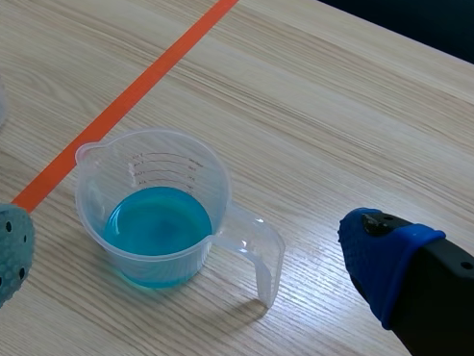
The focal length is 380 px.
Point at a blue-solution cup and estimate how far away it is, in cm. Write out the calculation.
Location: (140, 175)
Edge pixels: (166, 287), (191, 137)
Size in the image = √((191 - 166)² + (287 - 137)²) = 152 px
Real size ≈ 10.9 cm
Distance from the camera = focal length · real size / size in the image = 380 · 10.9 / 152 = 27.2 cm
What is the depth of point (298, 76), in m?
0.419
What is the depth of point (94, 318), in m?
0.269
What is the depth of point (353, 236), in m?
0.106
